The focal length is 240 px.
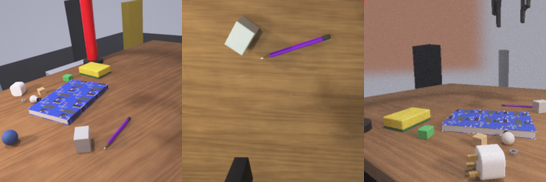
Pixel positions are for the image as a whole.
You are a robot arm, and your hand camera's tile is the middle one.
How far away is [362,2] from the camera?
0.345 metres

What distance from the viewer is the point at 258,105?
1.488 ft

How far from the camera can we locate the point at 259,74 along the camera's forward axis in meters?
0.424

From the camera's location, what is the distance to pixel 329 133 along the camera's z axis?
45.9 cm

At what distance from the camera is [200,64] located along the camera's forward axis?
43.3 cm

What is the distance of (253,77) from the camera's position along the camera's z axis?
0.429 meters

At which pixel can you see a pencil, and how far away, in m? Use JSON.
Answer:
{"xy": [297, 46], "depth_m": 0.383}

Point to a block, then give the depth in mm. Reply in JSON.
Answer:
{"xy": [241, 35], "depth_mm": 362}

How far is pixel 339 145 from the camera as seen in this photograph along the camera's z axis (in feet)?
1.541
